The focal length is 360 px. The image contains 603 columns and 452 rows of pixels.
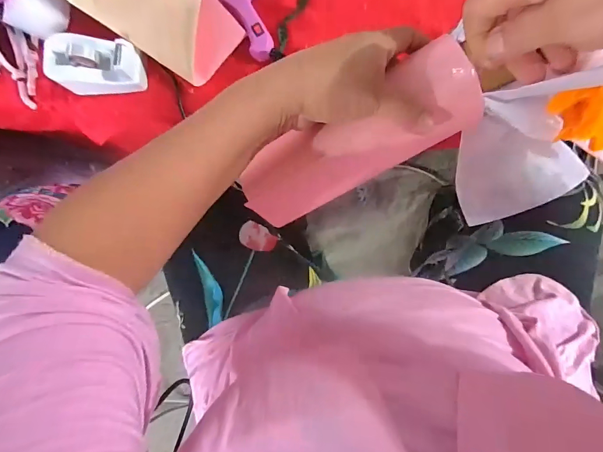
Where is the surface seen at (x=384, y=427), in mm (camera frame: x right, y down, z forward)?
(46, 111, 200)

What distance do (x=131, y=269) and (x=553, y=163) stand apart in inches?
12.81

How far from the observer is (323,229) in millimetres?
926

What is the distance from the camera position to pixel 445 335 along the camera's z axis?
0.981 ft

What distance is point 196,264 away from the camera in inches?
16.60

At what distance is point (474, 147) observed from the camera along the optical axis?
304 mm

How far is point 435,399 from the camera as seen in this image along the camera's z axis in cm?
21.0

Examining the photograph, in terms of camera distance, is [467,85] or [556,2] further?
[467,85]

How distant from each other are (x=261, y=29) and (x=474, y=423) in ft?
1.366

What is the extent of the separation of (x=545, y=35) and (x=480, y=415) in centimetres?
19.7

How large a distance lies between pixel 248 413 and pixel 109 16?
432 millimetres

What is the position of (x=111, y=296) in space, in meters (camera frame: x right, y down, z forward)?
(-0.114, 0.043, 0.220)

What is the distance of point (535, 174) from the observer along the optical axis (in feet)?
0.929

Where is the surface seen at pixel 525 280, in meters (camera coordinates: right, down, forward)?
(0.241, 0.059, 0.387)

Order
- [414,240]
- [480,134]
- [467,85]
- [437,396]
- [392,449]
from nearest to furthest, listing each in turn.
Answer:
1. [392,449]
2. [437,396]
3. [467,85]
4. [480,134]
5. [414,240]

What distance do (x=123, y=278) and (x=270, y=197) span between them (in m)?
0.125

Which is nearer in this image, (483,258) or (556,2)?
(556,2)

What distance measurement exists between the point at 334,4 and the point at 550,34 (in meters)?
0.318

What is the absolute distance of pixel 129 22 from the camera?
15.89 inches

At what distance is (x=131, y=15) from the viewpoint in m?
0.399

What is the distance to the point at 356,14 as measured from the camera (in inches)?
16.79

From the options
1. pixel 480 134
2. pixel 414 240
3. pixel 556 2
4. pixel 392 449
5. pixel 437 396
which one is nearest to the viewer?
pixel 556 2

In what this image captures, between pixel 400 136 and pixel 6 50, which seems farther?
pixel 6 50
